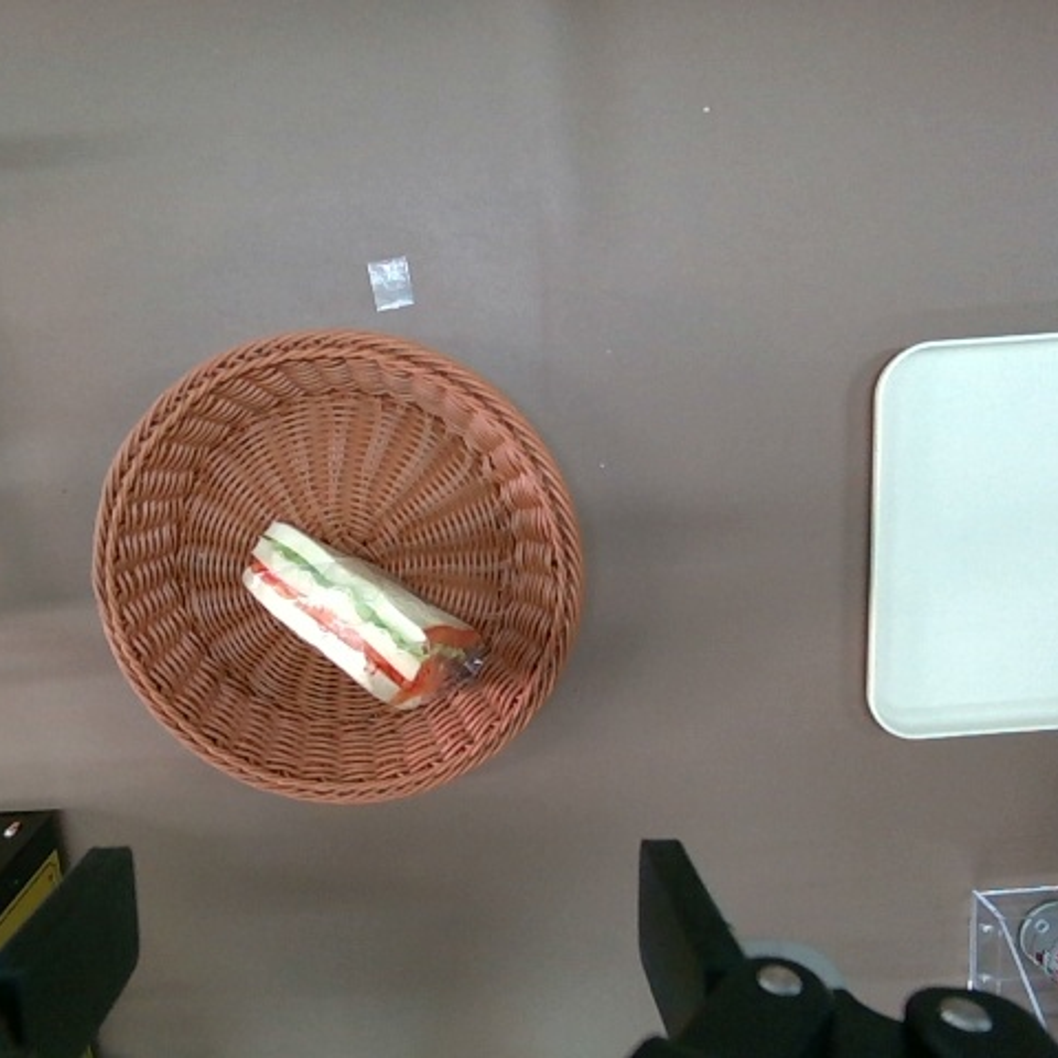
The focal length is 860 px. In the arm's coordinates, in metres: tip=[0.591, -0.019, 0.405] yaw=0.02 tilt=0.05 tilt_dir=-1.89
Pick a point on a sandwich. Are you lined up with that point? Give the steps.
Sandwich: pixel (362, 618)
Where the gripper would land: (432, 494)
Gap right in the picture ≈ -0.037 m
Gap up in the picture ≈ -0.055 m
Picture right, in the arm's axes = (cos(yaw), sin(yaw)) = (cos(0.02), sin(0.02)) = (1.000, 0.020)
Picture up, in the arm's axes = (-sin(yaw), cos(yaw)) = (-0.020, 1.000)
Move = gap right × picture right + gap up × picture up = -0.037 × (1.000, 0.020) + (-0.055) × (-0.020, 1.000) = (-0.036, -0.056) m
Goal = tip + move = (0.591, -0.019) + (-0.036, -0.056) = (0.555, -0.075) m
Length of the move = √((-0.036)² + (-0.056)²) = 0.067 m
Lined up (within 0.02 m)? 0.067 ≥ 0.02, so no
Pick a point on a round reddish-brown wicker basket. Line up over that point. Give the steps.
Round reddish-brown wicker basket: pixel (175, 486)
Where the gripper would land: (432, 494)
Gap right in the picture ≈ -0.162 m
Gap up in the picture ≈ 0.008 m
Picture right, in the arm's axes = (cos(yaw), sin(yaw)) = (cos(0.02), sin(0.02)) = (1.000, 0.020)
Picture up, in the arm's axes = (-sin(yaw), cos(yaw)) = (-0.020, 1.000)
Move = gap right × picture right + gap up × picture up = -0.162 × (1.000, 0.020) + 0.008 × (-0.020, 1.000) = (-0.162, 0.005) m
Goal = tip + move = (0.591, -0.019) + (-0.162, 0.005) = (0.429, -0.014) m
Length of the move = √((-0.162)² + 0.005²) = 0.162 m
Lined up to begin with (within 0.02 m)? 0.162 ≥ 0.02, so no
